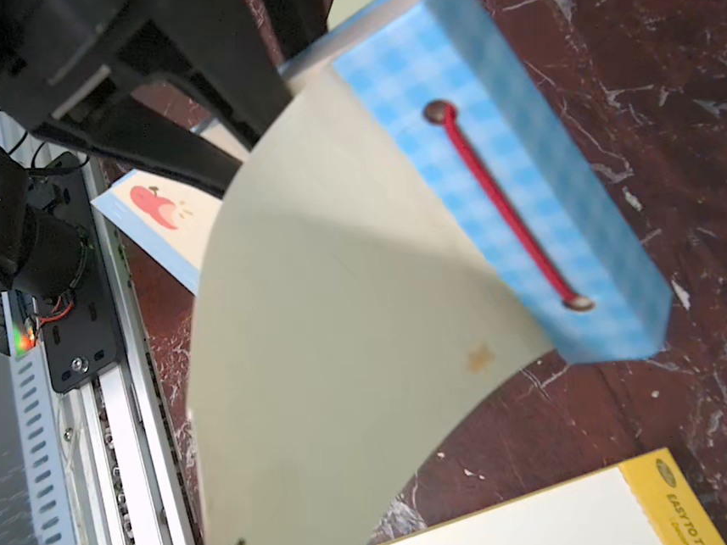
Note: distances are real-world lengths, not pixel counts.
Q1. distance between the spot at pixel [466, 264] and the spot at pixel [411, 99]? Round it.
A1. Around 4 cm

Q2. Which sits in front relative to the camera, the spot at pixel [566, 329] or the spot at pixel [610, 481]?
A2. The spot at pixel [566, 329]

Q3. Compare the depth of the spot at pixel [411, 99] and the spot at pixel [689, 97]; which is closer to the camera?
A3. The spot at pixel [411, 99]

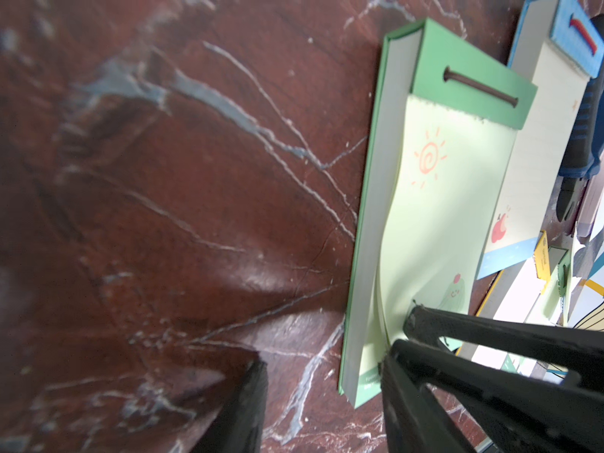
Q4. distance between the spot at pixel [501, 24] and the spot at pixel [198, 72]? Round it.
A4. Around 15 cm

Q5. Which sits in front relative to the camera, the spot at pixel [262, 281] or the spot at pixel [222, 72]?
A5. The spot at pixel [222, 72]

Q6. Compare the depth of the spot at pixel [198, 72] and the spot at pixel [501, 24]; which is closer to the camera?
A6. The spot at pixel [198, 72]

